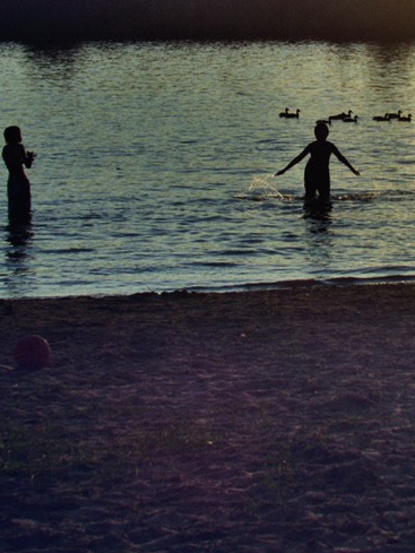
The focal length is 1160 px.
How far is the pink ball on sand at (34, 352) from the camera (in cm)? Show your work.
Opposite edges: (13, 352), (51, 352)
Actual span ≈ 30.2 cm
Span in the image = 51 - 13 = 38 px
Depth = focal length · actual span / span in the image = 1160 · 30.2 / 38 = 921.9 cm
